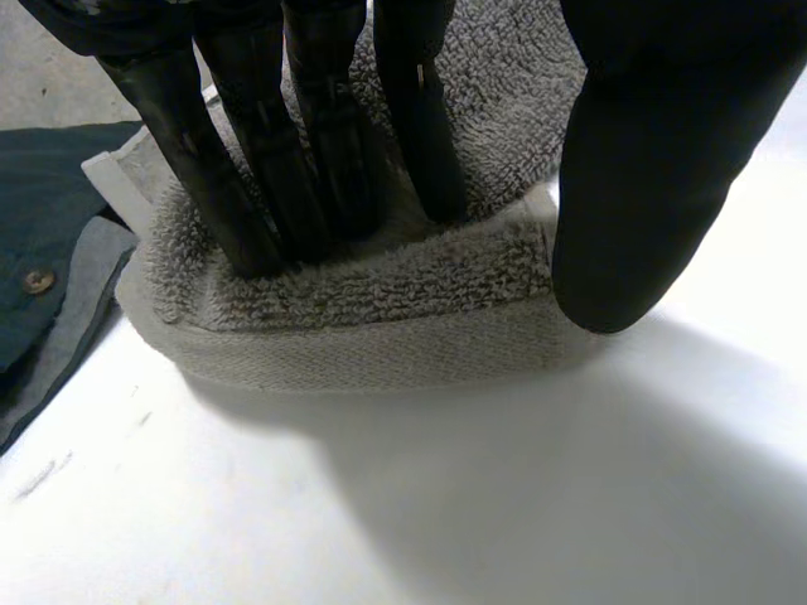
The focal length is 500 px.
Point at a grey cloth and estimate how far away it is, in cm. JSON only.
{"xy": [105, 245], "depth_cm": 26.8}
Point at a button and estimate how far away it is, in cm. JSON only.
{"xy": [40, 280], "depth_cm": 27.2}
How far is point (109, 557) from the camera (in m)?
0.150
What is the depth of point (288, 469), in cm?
14.4
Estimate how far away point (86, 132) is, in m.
0.370
